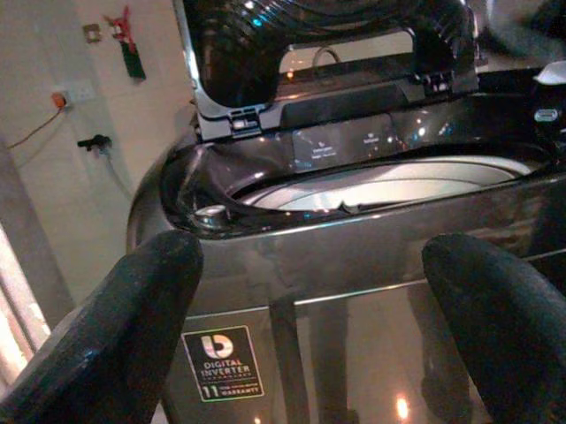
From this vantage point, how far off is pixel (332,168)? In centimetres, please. 64.3 cm
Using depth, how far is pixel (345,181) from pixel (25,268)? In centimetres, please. 56.8 cm
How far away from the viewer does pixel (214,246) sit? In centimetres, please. 24.2 cm
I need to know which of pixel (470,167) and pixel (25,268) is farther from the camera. pixel (470,167)
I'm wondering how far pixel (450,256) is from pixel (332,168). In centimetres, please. 56.3 cm
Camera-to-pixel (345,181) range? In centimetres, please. 70.4 cm
